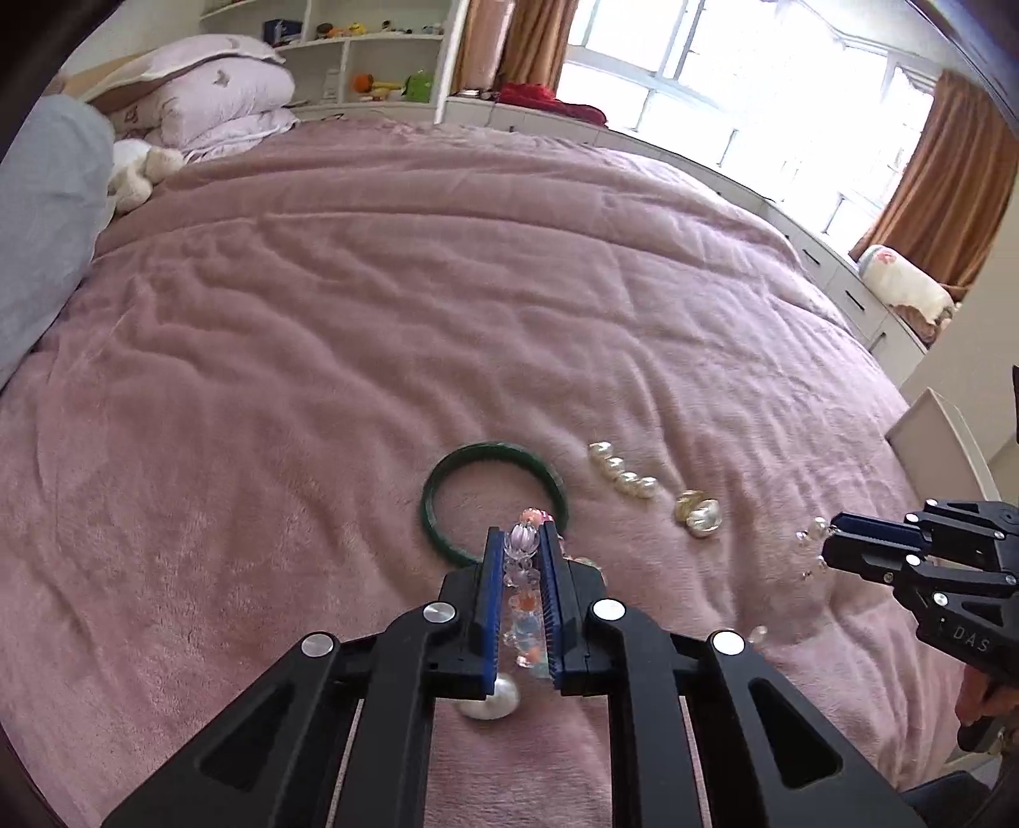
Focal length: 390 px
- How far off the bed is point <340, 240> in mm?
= 0
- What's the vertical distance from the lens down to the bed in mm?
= 172
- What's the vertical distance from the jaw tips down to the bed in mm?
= 49
